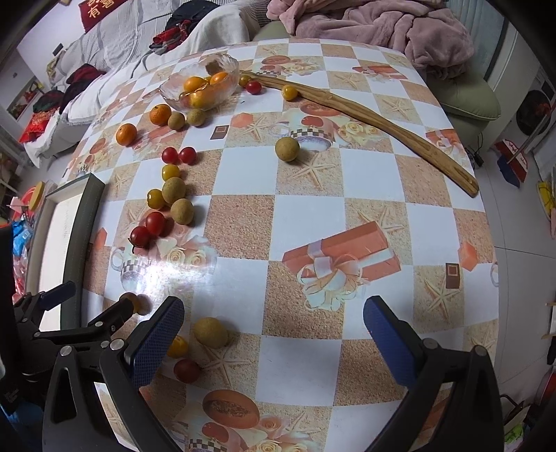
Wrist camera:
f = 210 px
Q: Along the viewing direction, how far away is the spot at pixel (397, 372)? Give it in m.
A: Roughly 0.065 metres
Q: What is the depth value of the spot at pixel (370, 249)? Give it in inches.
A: Roughly 6.9 inches
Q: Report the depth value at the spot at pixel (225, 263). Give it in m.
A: Roughly 0.188 metres
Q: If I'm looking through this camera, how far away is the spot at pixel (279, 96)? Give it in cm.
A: Roughly 25.6 centimetres
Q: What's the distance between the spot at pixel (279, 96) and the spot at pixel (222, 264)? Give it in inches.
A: Roughly 9.4 inches
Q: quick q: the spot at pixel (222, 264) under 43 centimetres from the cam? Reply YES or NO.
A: YES
